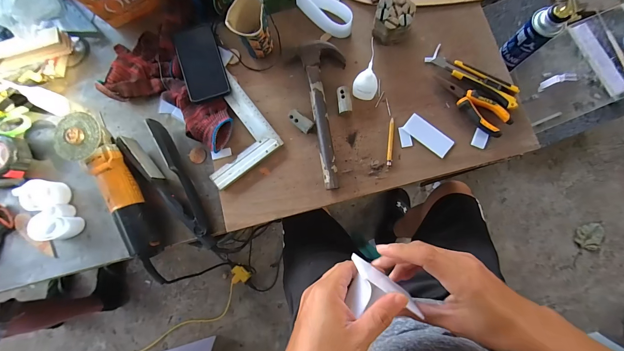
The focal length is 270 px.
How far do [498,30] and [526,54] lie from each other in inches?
6.74

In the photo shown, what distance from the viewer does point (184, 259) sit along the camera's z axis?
4.185ft

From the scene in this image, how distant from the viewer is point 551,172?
1214mm

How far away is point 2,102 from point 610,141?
211.7 cm

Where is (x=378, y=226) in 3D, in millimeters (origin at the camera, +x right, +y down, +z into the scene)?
(291, 224, 1187)

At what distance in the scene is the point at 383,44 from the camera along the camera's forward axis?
53.9 centimetres

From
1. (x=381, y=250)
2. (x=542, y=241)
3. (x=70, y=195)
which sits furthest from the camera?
(x=542, y=241)

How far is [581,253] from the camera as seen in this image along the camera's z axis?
115.4 centimetres

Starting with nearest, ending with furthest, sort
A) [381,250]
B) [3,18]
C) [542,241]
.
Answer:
[381,250]
[3,18]
[542,241]

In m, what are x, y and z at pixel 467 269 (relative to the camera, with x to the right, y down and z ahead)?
(0.150, 0.090, 0.260)

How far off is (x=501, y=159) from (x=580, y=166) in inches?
43.60

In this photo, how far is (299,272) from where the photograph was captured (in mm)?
536

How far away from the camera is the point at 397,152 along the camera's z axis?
50.9 cm

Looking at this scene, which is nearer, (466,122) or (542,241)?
(466,122)

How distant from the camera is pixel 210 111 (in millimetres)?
539

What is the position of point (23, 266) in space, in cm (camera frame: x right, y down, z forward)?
(-58.2, 18.5, 54.6)

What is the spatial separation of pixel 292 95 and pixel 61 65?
0.526 m

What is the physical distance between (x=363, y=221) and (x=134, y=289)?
1.103 meters

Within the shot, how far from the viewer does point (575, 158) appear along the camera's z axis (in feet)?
3.993

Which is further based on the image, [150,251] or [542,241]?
[542,241]

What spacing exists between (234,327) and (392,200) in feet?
2.917

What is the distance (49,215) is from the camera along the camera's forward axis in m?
0.515

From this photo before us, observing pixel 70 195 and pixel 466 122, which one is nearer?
pixel 466 122
